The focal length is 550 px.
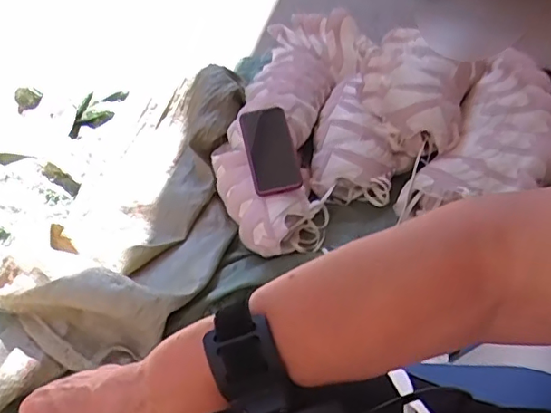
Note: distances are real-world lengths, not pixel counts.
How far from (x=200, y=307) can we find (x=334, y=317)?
2.029 ft

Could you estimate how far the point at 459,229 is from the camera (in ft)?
0.886

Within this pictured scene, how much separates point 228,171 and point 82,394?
0.687 metres

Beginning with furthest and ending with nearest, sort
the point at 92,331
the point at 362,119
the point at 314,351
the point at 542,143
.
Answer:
the point at 362,119
the point at 542,143
the point at 92,331
the point at 314,351

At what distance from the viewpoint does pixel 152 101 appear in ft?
3.680

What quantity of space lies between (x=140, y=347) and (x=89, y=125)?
2.034 ft

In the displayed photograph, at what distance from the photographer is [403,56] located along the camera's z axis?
1018mm

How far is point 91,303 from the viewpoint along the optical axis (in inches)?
31.37

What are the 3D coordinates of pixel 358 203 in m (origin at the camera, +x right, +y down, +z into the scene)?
(0.160, -0.006, 1.056)

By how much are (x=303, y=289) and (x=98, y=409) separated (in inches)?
5.16

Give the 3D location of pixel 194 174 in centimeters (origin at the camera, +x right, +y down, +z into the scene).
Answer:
(-15.5, -6.1, 103.6)

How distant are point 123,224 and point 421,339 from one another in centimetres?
81.0

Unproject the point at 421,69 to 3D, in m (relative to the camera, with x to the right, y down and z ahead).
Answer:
(0.260, -0.244, 0.975)

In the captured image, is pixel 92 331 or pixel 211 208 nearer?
pixel 92 331

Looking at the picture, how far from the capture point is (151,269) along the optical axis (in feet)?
3.126

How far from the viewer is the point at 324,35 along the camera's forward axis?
118.4 centimetres

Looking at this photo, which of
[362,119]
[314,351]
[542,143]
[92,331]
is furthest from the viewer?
[362,119]

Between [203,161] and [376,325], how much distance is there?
795mm

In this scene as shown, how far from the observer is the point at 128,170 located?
3.503 ft

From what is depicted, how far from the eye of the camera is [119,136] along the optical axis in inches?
43.26

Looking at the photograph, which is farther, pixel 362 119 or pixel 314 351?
pixel 362 119

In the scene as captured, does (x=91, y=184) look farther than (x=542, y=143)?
Yes

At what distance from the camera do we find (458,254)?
0.871 feet
